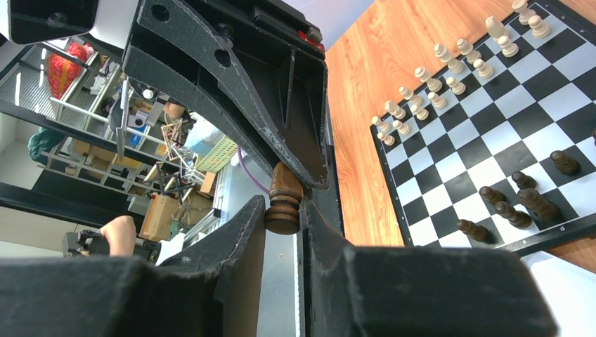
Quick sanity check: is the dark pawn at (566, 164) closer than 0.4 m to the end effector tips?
yes
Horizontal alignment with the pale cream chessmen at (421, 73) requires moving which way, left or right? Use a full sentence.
To bring the tool in line with the pale cream chessmen at (421, 73), nudge it right.
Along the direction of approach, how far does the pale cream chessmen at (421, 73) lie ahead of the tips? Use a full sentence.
The pale cream chessmen at (421, 73) lies ahead of the gripper tips, along the gripper axis, by 0.287 m.
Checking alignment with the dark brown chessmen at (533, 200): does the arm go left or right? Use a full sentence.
To reach the dark brown chessmen at (533, 200), the hand has to go right.
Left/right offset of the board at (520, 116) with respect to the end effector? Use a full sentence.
Compared with the fingertips, the board at (520, 116) sits off to the side by 0.256 m to the right.
